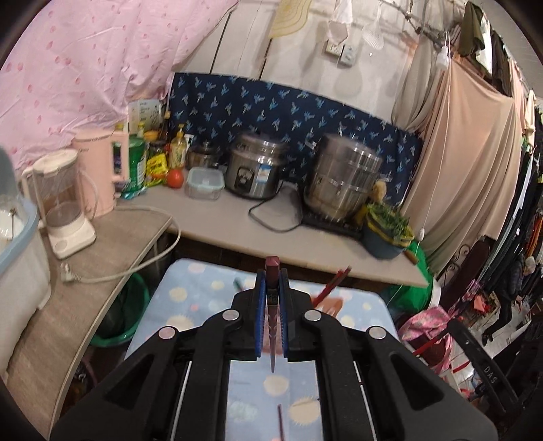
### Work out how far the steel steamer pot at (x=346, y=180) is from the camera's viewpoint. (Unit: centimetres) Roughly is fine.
~72 cm

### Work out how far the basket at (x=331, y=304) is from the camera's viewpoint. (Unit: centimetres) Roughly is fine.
~39 cm

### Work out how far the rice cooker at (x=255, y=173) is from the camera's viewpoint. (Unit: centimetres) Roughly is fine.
~81 cm

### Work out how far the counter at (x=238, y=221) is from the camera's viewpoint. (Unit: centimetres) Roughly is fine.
~73 cm

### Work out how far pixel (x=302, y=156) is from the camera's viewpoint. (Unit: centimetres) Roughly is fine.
~107 cm

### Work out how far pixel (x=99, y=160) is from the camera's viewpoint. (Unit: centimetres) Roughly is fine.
~41 cm

